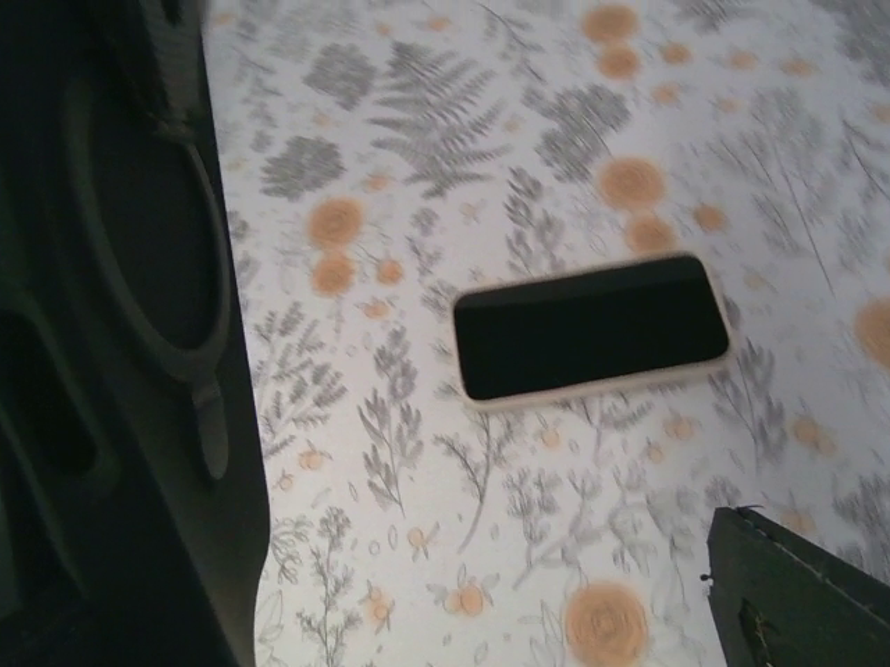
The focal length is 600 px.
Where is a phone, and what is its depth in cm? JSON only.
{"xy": [612, 327], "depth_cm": 33.2}
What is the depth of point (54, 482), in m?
0.070
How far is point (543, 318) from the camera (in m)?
0.340
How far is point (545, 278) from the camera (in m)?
0.350
